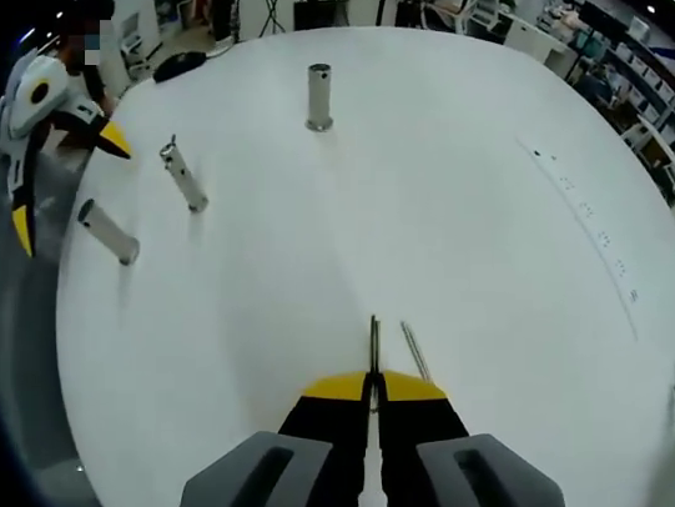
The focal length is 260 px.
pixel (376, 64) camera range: 32.2 centimeters.
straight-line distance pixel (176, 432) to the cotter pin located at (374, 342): 15.1 centimeters.
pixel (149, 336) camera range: 15.0 centimeters.
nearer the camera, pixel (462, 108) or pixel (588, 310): Pixel (588, 310).
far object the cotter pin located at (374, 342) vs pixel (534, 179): Pixel (534, 179).
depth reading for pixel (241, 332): 15.5 centimeters.
